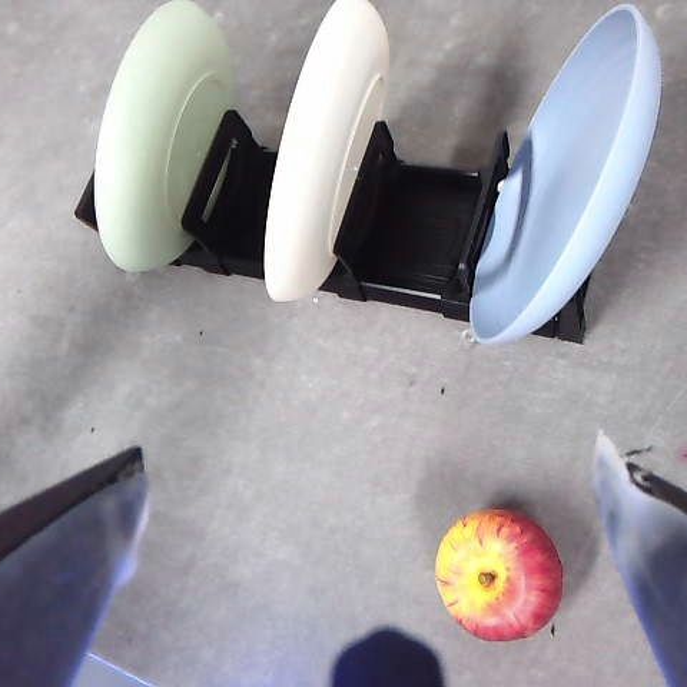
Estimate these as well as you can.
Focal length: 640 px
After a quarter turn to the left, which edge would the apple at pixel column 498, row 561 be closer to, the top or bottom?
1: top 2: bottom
1
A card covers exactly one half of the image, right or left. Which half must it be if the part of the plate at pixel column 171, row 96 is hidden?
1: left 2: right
1
